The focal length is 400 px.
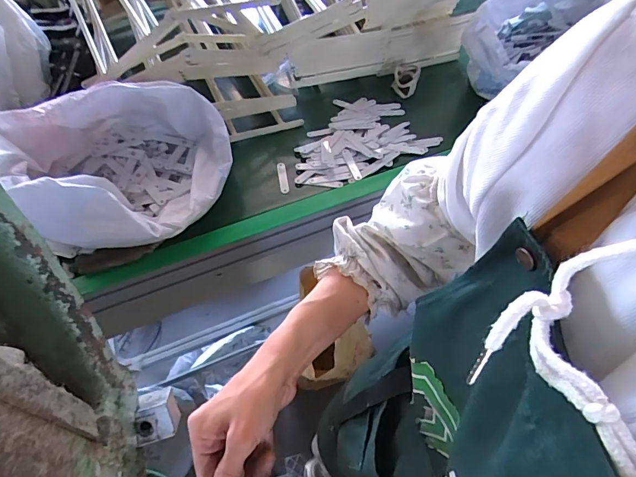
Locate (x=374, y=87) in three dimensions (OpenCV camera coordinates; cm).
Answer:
(14.9, -40.1, 106.5)

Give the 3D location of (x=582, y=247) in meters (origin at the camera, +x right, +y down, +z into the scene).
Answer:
(0.127, 0.005, 0.195)

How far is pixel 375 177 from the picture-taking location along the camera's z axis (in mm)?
805

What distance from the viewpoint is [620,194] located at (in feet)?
0.594

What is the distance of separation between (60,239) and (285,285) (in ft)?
3.007

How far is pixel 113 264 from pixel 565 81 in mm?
697

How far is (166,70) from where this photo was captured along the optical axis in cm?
84.9

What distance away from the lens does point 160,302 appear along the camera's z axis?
0.807 metres

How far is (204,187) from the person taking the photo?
70.2 centimetres

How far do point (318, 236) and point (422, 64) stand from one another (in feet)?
1.847

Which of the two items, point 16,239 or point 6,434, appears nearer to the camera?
point 6,434

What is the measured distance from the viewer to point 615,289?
0.591ft

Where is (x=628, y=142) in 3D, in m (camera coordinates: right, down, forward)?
(0.131, -0.040, 0.172)

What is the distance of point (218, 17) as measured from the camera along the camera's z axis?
2.619 feet

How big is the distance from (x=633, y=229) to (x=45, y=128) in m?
0.769

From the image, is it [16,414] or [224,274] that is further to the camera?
[224,274]

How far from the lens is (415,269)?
0.394 meters

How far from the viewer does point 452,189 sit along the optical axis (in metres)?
0.300

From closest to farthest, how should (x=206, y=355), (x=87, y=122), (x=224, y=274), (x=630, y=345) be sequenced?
(x=630, y=345) → (x=87, y=122) → (x=224, y=274) → (x=206, y=355)

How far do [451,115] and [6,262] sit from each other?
100.7 centimetres

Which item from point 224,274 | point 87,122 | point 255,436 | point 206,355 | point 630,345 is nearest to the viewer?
point 630,345

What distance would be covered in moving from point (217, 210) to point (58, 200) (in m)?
0.310
